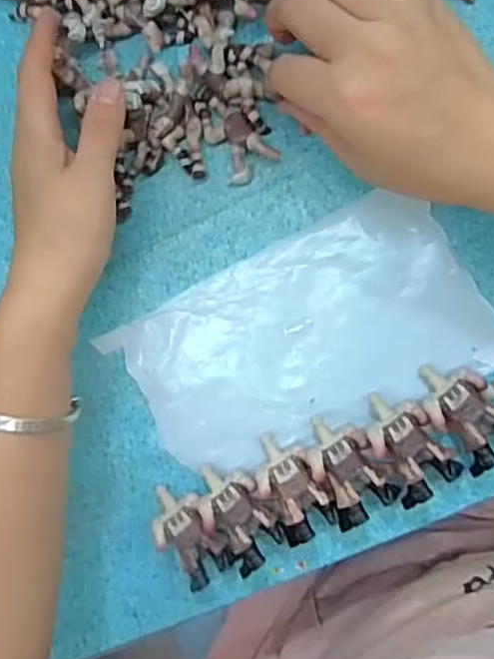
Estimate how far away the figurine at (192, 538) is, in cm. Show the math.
Edge pixels: (157, 487), (207, 587)
Real size ~ 6.5 cm
Size in the image = sqrt((207 - 157)**2 + (587 - 487)**2) = 112 px
Focal length ~ 630 px
Depth = focal length * real size / size in the image = 630 * 6.5 / 112 = 36.6 cm
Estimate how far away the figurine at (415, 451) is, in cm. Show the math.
Edge pixels: (371, 395), (429, 500)
Real size ~ 6.5 cm
Size in the image = sqrt((429 - 371)**2 + (500 - 395)**2) = 120 px
Depth = focal length * real size / size in the image = 630 * 6.5 / 120 = 34.1 cm
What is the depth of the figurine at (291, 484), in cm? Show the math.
Edge pixels: (269, 436), (299, 545)
Real size ~ 6.4 cm
Size in the image = sqrt((299 - 269)**2 + (545 - 436)**2) = 113 px
Depth = focal length * real size / size in the image = 630 * 6.4 / 113 = 35.7 cm
